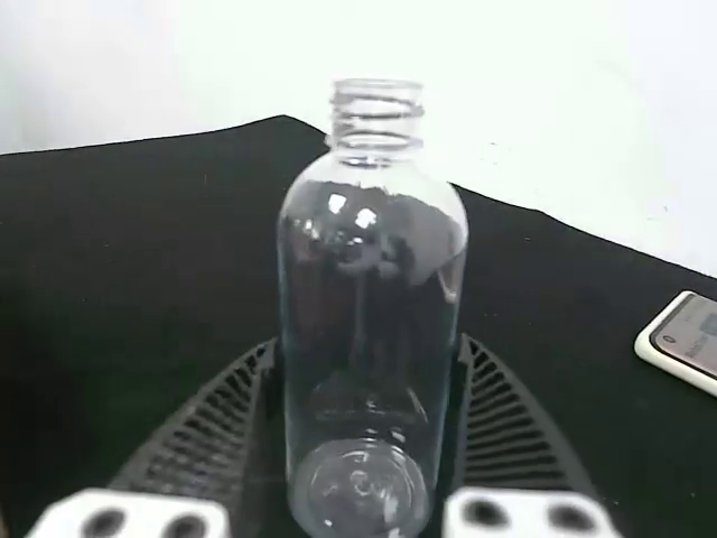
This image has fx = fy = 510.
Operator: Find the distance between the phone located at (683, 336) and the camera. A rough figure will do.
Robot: About 0.22m.
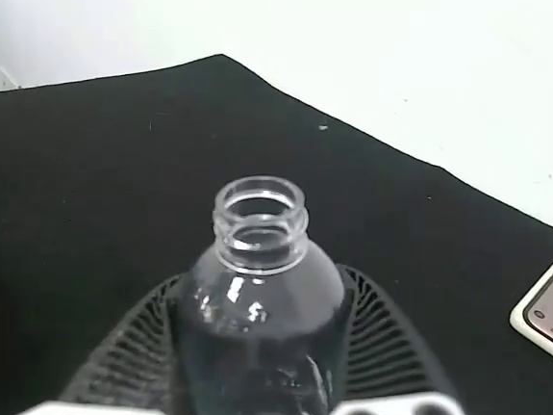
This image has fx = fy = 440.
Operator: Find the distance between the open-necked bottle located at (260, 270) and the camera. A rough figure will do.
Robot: About 0.10m.
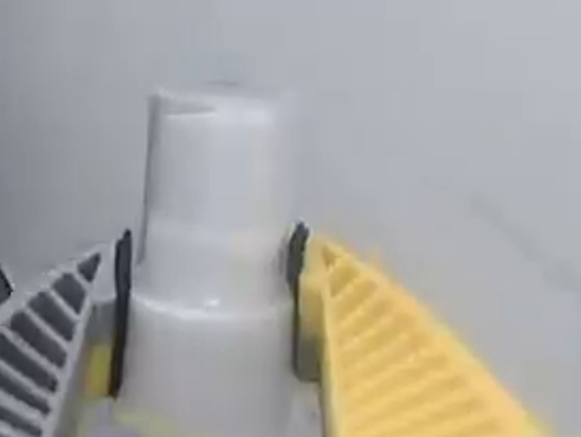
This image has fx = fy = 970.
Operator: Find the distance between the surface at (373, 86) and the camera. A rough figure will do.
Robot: About 1.08m.
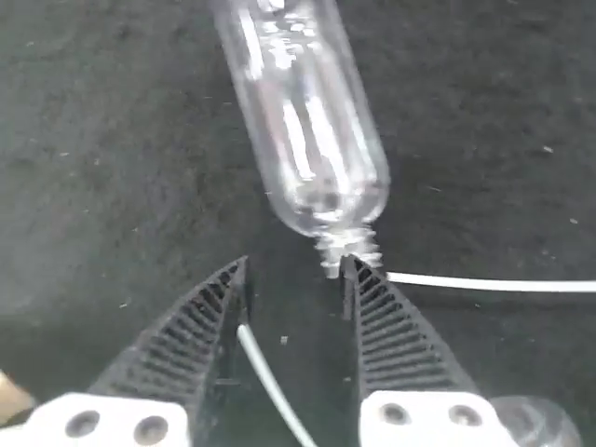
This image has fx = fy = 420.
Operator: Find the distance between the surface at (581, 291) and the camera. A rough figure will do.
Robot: About 0.15m.
